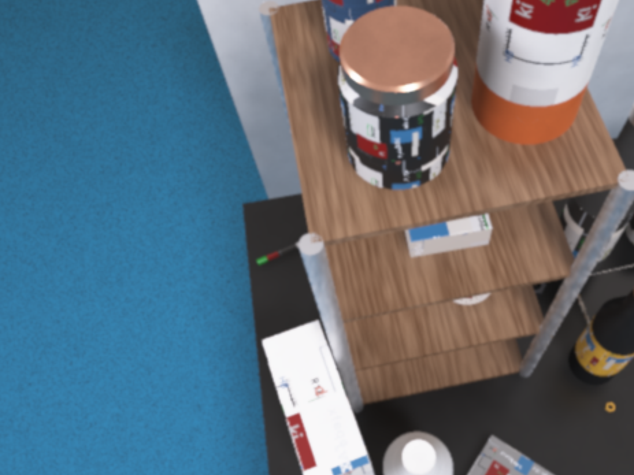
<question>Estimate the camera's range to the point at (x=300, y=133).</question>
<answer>0.467 m</answer>
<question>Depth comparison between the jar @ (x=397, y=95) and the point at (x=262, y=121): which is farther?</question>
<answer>The point at (x=262, y=121)</answer>
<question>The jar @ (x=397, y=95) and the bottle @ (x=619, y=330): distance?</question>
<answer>0.429 m</answer>
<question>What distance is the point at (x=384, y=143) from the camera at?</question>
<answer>0.385 m</answer>
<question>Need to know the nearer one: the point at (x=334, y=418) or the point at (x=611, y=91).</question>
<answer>The point at (x=334, y=418)</answer>
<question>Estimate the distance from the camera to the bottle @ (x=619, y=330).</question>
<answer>0.635 m</answer>
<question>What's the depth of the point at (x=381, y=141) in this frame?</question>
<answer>0.385 m</answer>
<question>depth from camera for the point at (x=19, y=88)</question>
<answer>2.179 m</answer>
